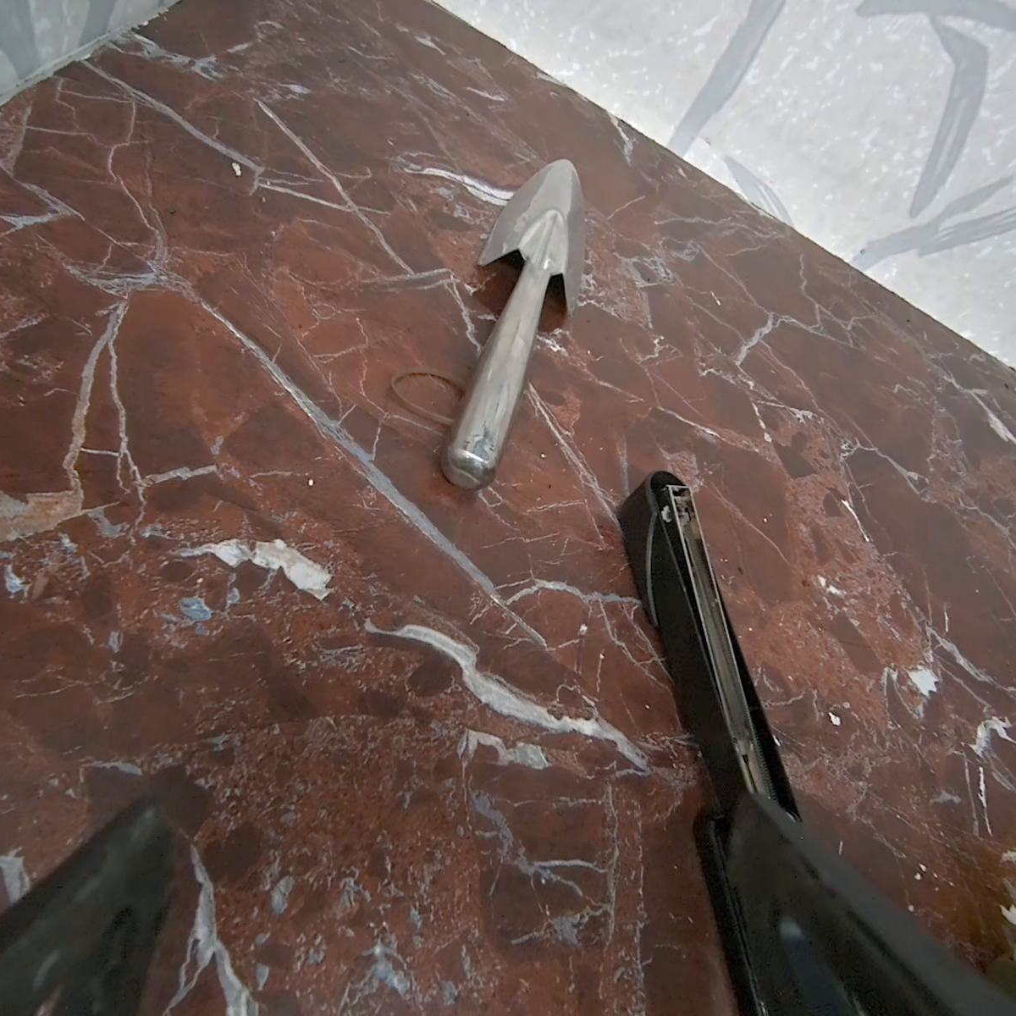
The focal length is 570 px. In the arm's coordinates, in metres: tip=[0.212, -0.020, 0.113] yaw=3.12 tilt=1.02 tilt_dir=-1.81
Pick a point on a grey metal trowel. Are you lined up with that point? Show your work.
Grey metal trowel: at (520, 325)
Going straight down, the gripper lands at: (328, 845)
Offset right in the picture ~ 0.069 m
Offset up in the picture ~ 0.213 m
Picture right, in the arm's axes = (cos(yaw), sin(yaw)) = (cos(3.12), sin(3.12)) = (-1.000, 0.022)
Picture up, in the arm's axes = (-sin(yaw), cos(yaw)) = (-0.022, -1.000)
Move = offset right * picture right + offset up * picture up = 0.069 * (-1.000, 0.022) + 0.213 * (-0.022, -1.000) = (-0.074, -0.211) m
Goal = tip + move = (0.212, -0.020) + (-0.074, -0.211) = (0.138, -0.231) m
Distance to move = sqrt((-0.074)**2 + (-0.211)**2) = 0.224 m
Lined up (within 0.02 m)? 0.224 >= 0.02, so no
